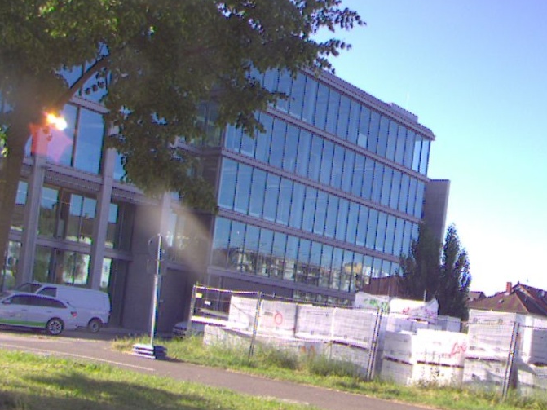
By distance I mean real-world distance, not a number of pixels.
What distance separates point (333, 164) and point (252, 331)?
35.8m

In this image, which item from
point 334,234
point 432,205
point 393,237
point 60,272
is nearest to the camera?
point 60,272

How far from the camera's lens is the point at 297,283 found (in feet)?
181

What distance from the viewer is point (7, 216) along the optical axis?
31.2ft

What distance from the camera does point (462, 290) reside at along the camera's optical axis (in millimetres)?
33729

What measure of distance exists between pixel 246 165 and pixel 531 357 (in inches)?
1372

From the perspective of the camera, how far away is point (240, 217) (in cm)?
5087

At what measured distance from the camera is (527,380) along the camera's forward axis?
17.2 m

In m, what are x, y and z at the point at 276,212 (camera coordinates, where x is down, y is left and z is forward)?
(0.53, -0.29, 53.49)

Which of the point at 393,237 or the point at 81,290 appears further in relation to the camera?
the point at 393,237

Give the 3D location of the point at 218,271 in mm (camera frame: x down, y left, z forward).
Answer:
(3923, 3315, 49536)

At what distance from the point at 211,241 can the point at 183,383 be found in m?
35.3

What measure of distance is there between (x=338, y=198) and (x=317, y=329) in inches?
1469

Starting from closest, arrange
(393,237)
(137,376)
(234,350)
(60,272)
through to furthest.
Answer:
(137,376) → (234,350) → (60,272) → (393,237)

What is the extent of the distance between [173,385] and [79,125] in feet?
100

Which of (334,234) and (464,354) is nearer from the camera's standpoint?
(464,354)

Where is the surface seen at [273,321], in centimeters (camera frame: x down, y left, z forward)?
(312, -1, 2244)

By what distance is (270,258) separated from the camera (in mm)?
53346

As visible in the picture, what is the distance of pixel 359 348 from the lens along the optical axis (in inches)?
827

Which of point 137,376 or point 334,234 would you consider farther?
point 334,234

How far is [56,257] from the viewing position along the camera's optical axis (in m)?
45.5

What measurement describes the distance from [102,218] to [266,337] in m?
23.8

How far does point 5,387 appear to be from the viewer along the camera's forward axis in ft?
38.0
